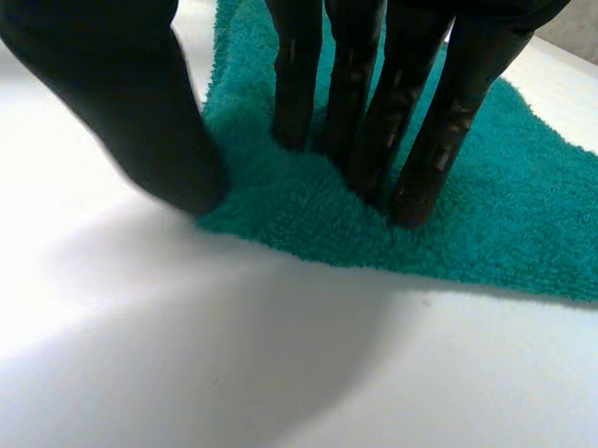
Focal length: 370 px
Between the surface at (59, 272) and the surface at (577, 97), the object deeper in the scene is the surface at (577, 97).
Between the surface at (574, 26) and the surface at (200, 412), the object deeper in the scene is the surface at (574, 26).
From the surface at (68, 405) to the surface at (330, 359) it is 6.6 cm.
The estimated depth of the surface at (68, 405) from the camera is 8.6 cm.
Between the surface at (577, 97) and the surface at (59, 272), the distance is 48.6 cm.
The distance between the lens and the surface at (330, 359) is 10.3 cm.
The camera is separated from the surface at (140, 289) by 10.5 cm.
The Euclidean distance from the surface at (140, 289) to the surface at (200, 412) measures 3.8 cm.
